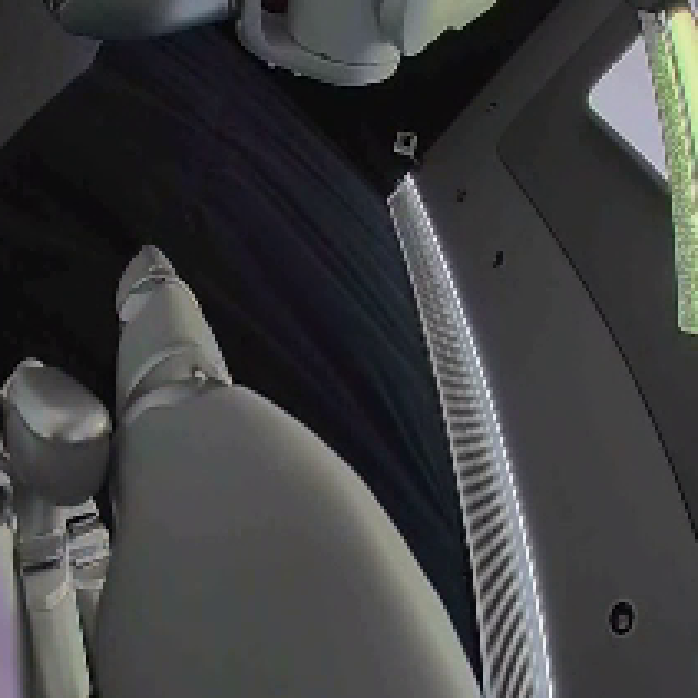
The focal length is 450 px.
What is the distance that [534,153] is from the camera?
2684 millimetres

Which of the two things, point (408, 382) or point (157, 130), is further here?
point (408, 382)

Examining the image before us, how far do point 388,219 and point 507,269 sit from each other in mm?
992

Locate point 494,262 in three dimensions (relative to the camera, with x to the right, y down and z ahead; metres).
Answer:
(0.828, -0.387, 2.548)

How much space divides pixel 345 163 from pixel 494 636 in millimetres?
2336

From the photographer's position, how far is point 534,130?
276.7cm

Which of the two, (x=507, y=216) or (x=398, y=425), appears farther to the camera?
(x=507, y=216)

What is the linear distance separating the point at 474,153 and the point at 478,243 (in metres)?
0.633

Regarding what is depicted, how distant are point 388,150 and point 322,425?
2361mm

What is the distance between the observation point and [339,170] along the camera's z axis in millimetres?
2719

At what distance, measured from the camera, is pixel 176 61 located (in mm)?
1586

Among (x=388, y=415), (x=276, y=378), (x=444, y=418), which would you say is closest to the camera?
(x=276, y=378)

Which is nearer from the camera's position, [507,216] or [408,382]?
[408,382]

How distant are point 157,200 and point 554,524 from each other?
175.2cm

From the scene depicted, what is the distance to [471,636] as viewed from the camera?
65.53 inches

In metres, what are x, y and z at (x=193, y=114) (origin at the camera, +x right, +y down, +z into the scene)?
(-0.497, -0.684, 1.456)

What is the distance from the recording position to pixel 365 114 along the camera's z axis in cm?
300.1

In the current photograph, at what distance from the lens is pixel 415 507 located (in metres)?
1.575

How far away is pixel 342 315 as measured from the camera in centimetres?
169.9

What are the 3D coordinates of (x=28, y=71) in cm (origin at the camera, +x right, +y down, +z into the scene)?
(-32.9, -27.4, 38.2)

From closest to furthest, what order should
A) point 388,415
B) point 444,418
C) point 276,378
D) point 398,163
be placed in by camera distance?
point 276,378
point 388,415
point 444,418
point 398,163

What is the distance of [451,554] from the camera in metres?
1.734

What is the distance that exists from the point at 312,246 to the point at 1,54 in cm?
148.2
